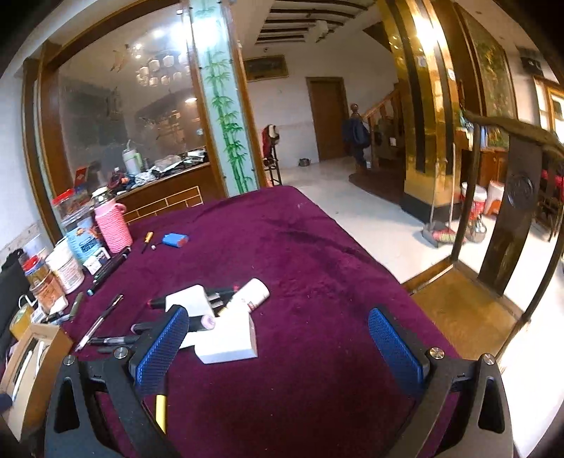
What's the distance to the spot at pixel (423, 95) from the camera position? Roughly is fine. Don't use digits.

One hundred seventeen centimetres

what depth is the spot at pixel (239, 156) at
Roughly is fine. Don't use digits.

One hundred twenty-nine centimetres

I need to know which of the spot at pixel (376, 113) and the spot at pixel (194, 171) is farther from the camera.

The spot at pixel (376, 113)

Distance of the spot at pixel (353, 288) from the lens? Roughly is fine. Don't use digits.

Twenty-four centimetres

